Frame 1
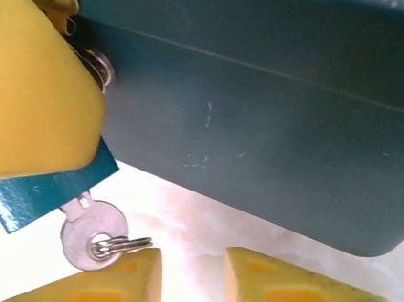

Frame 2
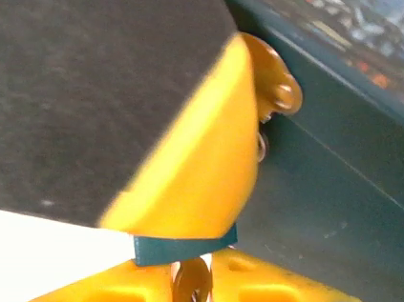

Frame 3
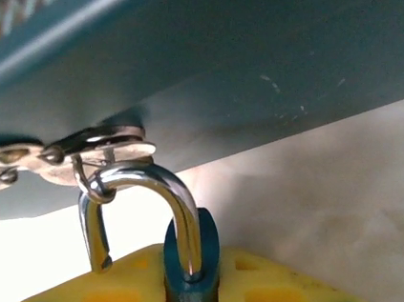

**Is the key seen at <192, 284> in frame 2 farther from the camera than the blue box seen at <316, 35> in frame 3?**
yes

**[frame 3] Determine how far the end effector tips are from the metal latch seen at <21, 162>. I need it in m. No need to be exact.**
0.05

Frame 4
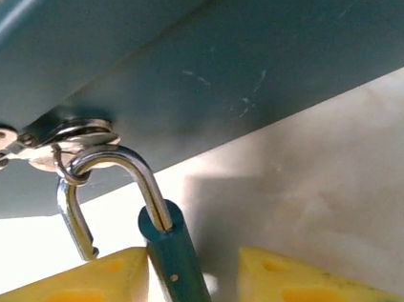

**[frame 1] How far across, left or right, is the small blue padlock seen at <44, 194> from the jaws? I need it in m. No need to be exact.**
0.03 to the left

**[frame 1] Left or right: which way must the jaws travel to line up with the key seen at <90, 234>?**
left

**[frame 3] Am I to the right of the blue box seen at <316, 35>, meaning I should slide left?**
no

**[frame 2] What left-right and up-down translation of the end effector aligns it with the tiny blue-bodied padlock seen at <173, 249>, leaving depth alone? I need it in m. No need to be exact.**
0.00 to the left, 0.02 up

